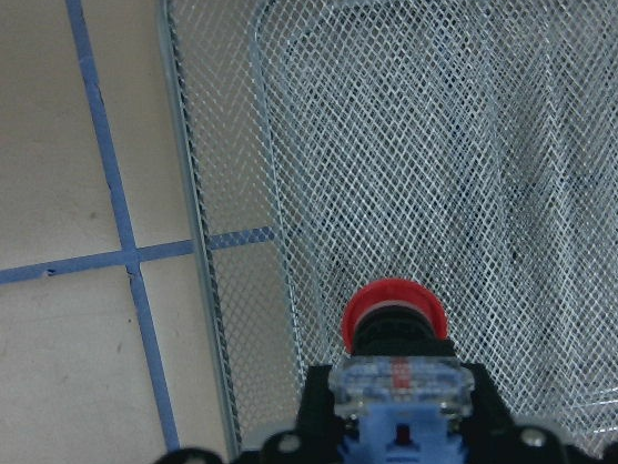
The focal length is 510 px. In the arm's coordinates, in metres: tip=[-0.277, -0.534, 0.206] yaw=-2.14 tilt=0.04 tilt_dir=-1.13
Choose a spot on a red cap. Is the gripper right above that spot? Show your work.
Red cap: at (388, 292)
Where the gripper would land: (396, 399)
Error right in the image ~ 0.000 m
Error up in the image ~ 0.025 m
Image right, in the arm's axes = (cos(yaw), sin(yaw)) = (cos(-2.14), sin(-2.14)) = (-0.539, -0.842)
Image up, in the arm's axes = (-sin(yaw), cos(yaw)) = (0.842, -0.539)
Move = error right * image right + error up * image up = 0.000 * (-0.539, -0.842) + 0.025 * (0.842, -0.539) = (0.021, -0.013) m
New position = tip + move = (-0.277, -0.534) + (0.021, -0.013) = (-0.256, -0.547) m
Length of the move = sqrt(0.021**2 + (-0.013)**2) = 0.025 m
Lined up (within 0.02 m)? 0.025 >= 0.02, so no
